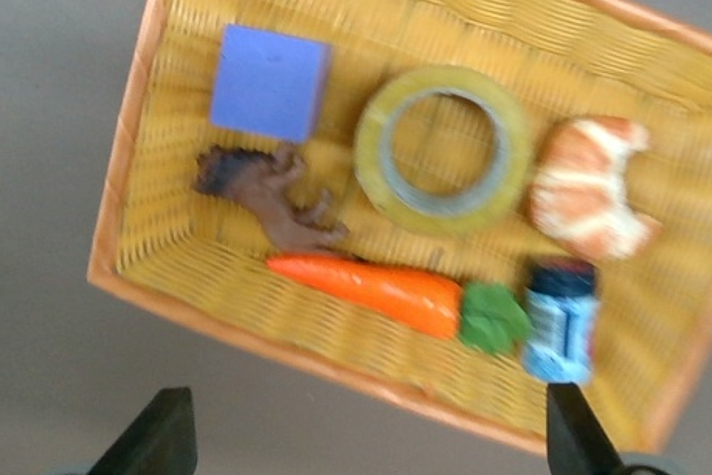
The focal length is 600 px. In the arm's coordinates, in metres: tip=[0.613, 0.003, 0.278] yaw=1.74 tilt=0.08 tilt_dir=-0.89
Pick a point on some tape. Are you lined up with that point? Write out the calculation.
Tape: at (424, 211)
Where the gripper would land: (415, 212)
Offset right in the picture ≈ 0.006 m
Offset up in the picture ≈ 0.001 m
Picture right, in the arm's axes = (cos(yaw), sin(yaw)) = (cos(1.74), sin(1.74)) = (-0.168, 0.986)
Picture up, in the arm's axes = (-sin(yaw), cos(yaw)) = (-0.986, -0.168)
Move = offset right * picture right + offset up * picture up = 0.006 * (-0.168, 0.986) + 0.001 * (-0.986, -0.168) = (-0.002, 0.006) m
Target = tip + move = (0.613, 0.003) + (-0.002, 0.006) = (0.611, 0.009) m
Length of the move = sqrt((-0.002)^2 + 0.006^2) = 0.006 m
Lined up (within 0.02 m)? 0.006 < 0.02, so yes
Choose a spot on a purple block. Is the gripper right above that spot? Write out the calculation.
Purple block: at (272, 75)
Where the gripper would land: (415, 212)
Offset right in the picture ≈ -0.083 m
Offset up in the picture ≈ 0.089 m
Picture right, in the arm's axes = (cos(yaw), sin(yaw)) = (cos(1.74), sin(1.74)) = (-0.168, 0.986)
Picture up, in the arm's axes = (-sin(yaw), cos(yaw)) = (-0.986, -0.168)
Move = offset right * picture right + offset up * picture up = -0.083 * (-0.168, 0.986) + 0.089 * (-0.986, -0.168) = (-0.074, -0.097) m
Target = tip + move = (0.613, 0.003) + (-0.074, -0.097) = (0.539, -0.094) m
Length of the move = sqrt((-0.074)^2 + (-0.097)^2) = 0.122 m
Lined up (within 0.02 m)? 0.122 >= 0.02, so no
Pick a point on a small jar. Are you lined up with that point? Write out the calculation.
Small jar: at (560, 300)
Where the gripper would land: (415, 212)
Offset right in the picture ≈ 0.095 m
Offset up in the picture ≈ -0.060 m
Picture right, in the arm's axes = (cos(yaw), sin(yaw)) = (cos(1.74), sin(1.74)) = (-0.168, 0.986)
Picture up, in the arm's axes = (-sin(yaw), cos(yaw)) = (-0.986, -0.168)
Move = offset right * picture right + offset up * picture up = 0.095 * (-0.168, 0.986) + (-0.060) * (-0.986, -0.168) = (0.043, 0.104) m
Target = tip + move = (0.613, 0.003) + (0.043, 0.104) = (0.656, 0.107) m
Length of the move = sqrt(0.043^2 + 0.104^2) = 0.113 m
Lined up (within 0.02 m)? 0.113 >= 0.02, so no
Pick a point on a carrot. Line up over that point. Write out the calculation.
Carrot: at (416, 297)
Where the gripper would land: (415, 212)
Offset right in the picture ≈ -0.001 m
Offset up in the picture ≈ -0.063 m
Picture right, in the arm's axes = (cos(yaw), sin(yaw)) = (cos(1.74), sin(1.74)) = (-0.168, 0.986)
Picture up, in the arm's axes = (-sin(yaw), cos(yaw)) = (-0.986, -0.168)
Move = offset right * picture right + offset up * picture up = -0.001 * (-0.168, 0.986) + (-0.063) * (-0.986, -0.168) = (0.062, 0.010) m
Target = tip + move = (0.613, 0.003) + (0.062, 0.010) = (0.675, 0.013) m
Length of the move = sqrt(0.062^2 + 0.010^2) = 0.063 m
Lined up to begin with (within 0.02 m)? 0.063 >= 0.02, so no
